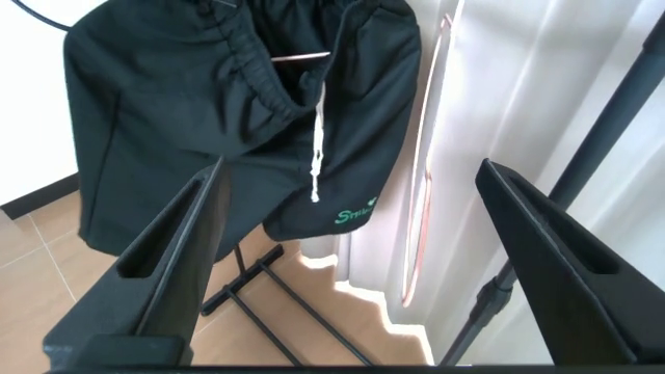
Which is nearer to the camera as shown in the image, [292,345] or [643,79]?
[643,79]

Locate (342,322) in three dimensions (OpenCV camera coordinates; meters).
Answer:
(0.047, 0.517, 1.295)

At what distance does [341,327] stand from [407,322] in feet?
0.826

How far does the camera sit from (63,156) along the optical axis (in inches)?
64.50

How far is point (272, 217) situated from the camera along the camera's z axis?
0.634m

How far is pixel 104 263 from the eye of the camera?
1.456m

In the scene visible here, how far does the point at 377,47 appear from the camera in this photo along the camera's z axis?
50.2 centimetres

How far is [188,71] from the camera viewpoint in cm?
42.6

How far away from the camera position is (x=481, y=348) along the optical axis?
1094 mm

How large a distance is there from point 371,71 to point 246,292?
44.65 inches

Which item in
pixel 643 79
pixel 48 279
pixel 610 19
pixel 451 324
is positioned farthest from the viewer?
pixel 48 279

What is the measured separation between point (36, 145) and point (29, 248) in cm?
47.0

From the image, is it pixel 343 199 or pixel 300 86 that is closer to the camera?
pixel 300 86

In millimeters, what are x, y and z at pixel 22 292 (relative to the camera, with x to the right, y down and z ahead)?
(-1198, 402, 1284)

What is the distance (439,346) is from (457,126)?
0.842 m

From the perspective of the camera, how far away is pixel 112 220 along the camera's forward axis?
1.664 ft

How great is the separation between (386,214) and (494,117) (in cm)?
46.1

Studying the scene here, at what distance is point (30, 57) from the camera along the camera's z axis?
138.4 cm

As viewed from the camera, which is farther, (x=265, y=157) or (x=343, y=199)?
(x=343, y=199)

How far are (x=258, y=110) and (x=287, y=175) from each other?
0.132m

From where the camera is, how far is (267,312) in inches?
51.89

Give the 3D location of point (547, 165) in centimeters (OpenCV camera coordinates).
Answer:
(38.5, -4.1, 58.9)

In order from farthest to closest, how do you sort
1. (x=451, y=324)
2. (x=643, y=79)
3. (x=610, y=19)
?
1. (x=451, y=324)
2. (x=610, y=19)
3. (x=643, y=79)
